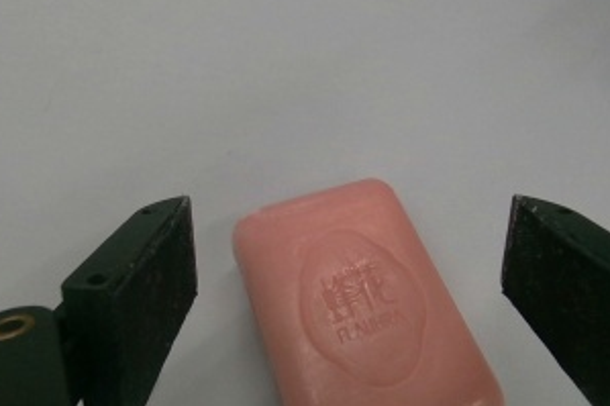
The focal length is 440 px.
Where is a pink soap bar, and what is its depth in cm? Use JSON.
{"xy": [384, 376], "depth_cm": 10.7}
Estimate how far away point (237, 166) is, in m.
0.172
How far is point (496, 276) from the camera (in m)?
0.153
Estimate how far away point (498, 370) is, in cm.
13.6
